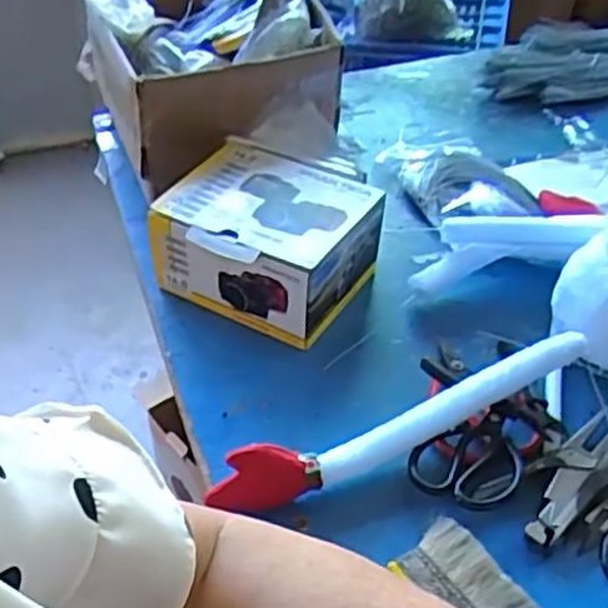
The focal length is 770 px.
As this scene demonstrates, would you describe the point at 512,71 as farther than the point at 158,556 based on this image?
Yes

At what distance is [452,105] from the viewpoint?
1357mm

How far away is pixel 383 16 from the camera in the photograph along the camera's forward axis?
5.474ft

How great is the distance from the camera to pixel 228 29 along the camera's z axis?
45.51 inches

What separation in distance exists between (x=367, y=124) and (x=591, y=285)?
602 millimetres

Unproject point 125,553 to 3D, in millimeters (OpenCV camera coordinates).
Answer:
(-62, 87, 255)

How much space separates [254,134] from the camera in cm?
104.9

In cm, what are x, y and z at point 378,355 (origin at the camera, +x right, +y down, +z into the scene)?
(8.4, 6.3, 90.6)

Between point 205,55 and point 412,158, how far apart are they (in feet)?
1.077

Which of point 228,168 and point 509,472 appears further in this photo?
point 228,168

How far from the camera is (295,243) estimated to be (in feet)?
2.823

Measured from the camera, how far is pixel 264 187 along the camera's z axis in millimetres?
957

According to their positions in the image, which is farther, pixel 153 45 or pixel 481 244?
pixel 153 45

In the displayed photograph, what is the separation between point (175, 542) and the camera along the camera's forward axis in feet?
0.920

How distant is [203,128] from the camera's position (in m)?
1.047

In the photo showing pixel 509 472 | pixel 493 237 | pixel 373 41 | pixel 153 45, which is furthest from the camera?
pixel 373 41

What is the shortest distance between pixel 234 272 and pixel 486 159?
49.1 centimetres

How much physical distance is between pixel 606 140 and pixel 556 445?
62.0 cm

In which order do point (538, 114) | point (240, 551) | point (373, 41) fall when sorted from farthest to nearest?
point (373, 41), point (538, 114), point (240, 551)

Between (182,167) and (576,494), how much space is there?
2.086ft

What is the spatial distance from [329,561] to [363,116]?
1.122 meters

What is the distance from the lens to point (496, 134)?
1318mm

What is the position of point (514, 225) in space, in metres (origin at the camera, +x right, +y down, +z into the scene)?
(0.242, -0.085, 0.955)
